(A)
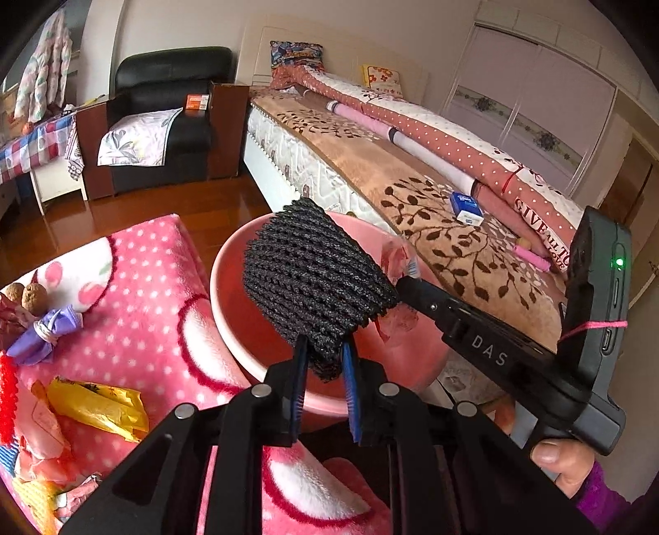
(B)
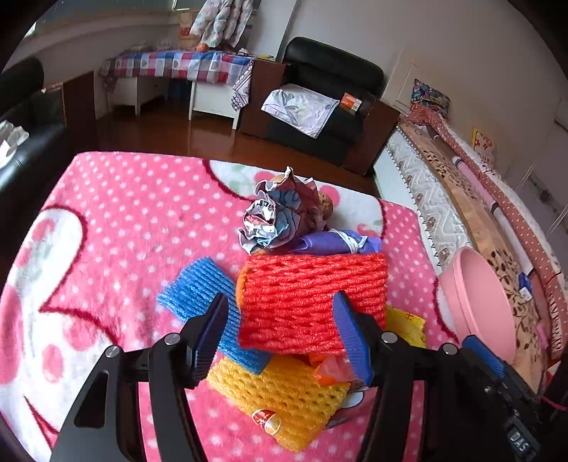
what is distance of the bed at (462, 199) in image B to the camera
54.8 centimetres.

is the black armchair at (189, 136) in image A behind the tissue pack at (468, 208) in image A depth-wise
Yes.

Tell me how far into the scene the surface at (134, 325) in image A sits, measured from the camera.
16.6 centimetres.

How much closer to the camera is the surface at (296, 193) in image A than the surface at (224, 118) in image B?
65.7 centimetres.

